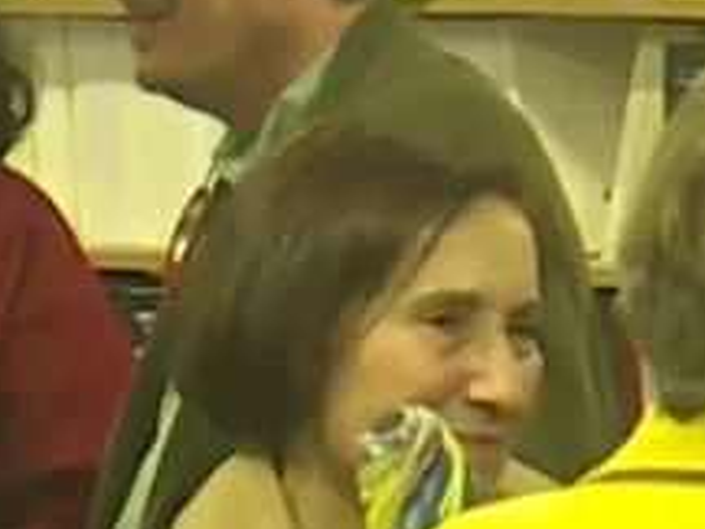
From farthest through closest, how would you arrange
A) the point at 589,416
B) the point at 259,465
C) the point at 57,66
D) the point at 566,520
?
the point at 57,66 → the point at 589,416 → the point at 259,465 → the point at 566,520

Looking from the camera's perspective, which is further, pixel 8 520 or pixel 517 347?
pixel 8 520

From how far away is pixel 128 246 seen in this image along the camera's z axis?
10.5m

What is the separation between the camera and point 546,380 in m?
5.96

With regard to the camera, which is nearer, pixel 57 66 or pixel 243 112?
pixel 243 112

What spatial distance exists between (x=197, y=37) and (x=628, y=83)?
3131 millimetres

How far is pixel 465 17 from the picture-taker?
974 cm

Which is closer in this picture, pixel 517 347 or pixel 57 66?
pixel 517 347

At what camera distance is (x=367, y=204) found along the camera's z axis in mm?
5004

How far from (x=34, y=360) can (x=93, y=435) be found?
0.09 meters

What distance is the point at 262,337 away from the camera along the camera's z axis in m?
4.94

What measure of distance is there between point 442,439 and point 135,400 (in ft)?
4.19

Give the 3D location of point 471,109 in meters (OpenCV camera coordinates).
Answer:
(0.10, -0.13, 6.10)

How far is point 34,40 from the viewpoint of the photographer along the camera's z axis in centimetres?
1078

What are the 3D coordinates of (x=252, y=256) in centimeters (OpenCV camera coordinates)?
(-7, -1, 499)

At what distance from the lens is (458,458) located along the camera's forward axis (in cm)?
486

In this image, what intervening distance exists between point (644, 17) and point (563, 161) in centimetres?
34

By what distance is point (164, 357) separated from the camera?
596cm

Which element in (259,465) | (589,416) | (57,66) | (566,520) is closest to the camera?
(566,520)

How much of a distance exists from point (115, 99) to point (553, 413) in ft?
15.1

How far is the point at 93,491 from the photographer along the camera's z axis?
673cm

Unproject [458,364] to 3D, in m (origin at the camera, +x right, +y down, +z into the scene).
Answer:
(0.07, 0.07, 4.97)

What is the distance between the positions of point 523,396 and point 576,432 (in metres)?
0.98
